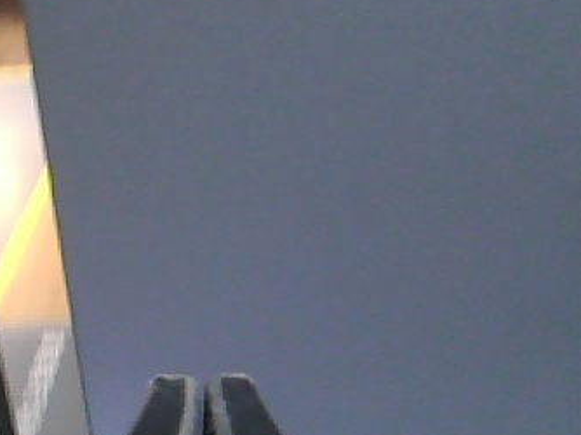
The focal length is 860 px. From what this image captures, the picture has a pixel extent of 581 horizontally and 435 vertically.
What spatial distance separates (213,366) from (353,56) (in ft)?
0.786

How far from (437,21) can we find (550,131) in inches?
3.75

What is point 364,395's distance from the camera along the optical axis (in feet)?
2.021

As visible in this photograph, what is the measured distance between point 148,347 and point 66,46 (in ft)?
0.736

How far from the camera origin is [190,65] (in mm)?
493

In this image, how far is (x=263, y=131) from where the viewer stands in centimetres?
51.7

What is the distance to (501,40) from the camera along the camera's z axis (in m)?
0.493

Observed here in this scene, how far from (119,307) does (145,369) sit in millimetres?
53

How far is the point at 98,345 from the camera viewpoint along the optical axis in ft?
1.966

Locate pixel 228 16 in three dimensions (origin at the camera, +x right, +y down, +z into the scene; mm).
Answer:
(-34, -112, 480)

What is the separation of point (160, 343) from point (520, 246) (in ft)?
0.809

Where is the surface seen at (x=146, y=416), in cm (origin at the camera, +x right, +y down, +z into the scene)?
(-1.7, 2.3, 9.9)

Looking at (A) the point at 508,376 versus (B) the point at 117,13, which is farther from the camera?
(A) the point at 508,376

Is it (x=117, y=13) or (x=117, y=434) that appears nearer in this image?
(x=117, y=13)

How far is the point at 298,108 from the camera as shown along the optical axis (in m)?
0.510

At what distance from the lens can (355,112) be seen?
51.2 cm

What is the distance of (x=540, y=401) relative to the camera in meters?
0.613

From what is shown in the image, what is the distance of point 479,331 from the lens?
585 mm

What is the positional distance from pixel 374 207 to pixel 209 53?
141 millimetres

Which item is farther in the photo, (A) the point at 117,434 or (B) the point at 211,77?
(A) the point at 117,434

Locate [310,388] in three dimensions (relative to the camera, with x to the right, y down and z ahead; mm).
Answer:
(14, 122, 616)
